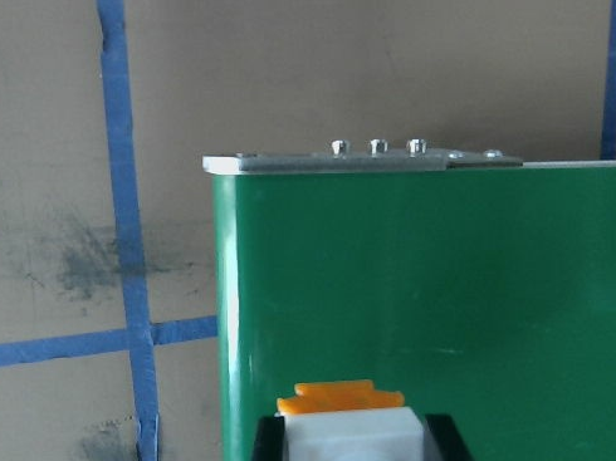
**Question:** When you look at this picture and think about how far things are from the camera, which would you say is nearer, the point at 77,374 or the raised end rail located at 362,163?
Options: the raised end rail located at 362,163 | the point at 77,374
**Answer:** the raised end rail located at 362,163

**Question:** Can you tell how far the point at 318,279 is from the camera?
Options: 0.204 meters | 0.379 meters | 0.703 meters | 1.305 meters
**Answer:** 0.204 meters

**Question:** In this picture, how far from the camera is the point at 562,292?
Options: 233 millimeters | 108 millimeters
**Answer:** 233 millimeters

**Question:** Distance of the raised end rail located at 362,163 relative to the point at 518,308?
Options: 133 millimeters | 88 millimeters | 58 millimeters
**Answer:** 88 millimeters

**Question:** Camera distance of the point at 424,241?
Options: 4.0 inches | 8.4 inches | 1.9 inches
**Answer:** 8.4 inches

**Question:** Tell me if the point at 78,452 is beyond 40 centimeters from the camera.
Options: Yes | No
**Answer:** No

